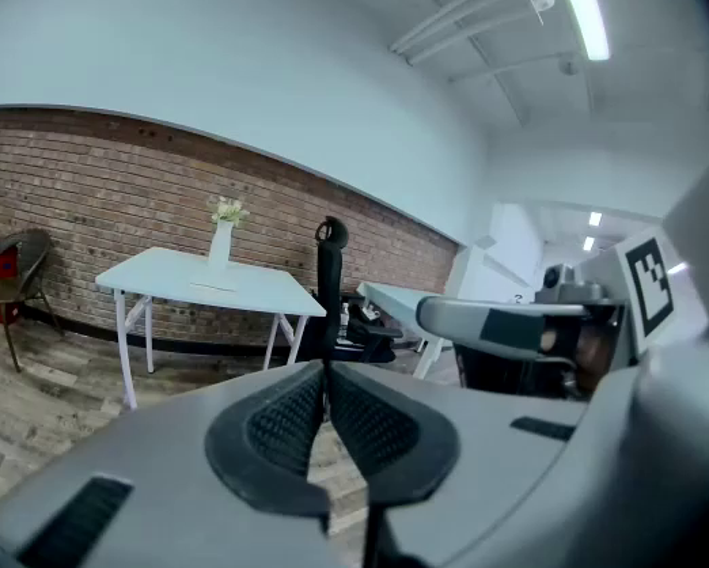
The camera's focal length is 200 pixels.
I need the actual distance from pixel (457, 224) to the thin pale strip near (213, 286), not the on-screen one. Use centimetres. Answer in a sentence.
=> I get 239.2 centimeters.
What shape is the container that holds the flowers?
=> It is tall and slender.
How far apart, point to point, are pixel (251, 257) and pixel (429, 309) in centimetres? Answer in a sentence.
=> The distance is about 134.3 centimeters.
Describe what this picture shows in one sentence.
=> A gripper with dark textured fingers is in the foreground of a room with a brick wall, a white table holding flowers in a white vase, and some chairs.
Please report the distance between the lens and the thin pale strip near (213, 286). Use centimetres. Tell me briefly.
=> Looks like 61.6 centimeters.
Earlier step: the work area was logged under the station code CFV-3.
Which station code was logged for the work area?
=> CFV-3
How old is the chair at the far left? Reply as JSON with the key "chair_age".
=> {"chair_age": "can't tell from the photo"}
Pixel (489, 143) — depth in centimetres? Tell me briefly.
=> 222.9 centimeters or so.
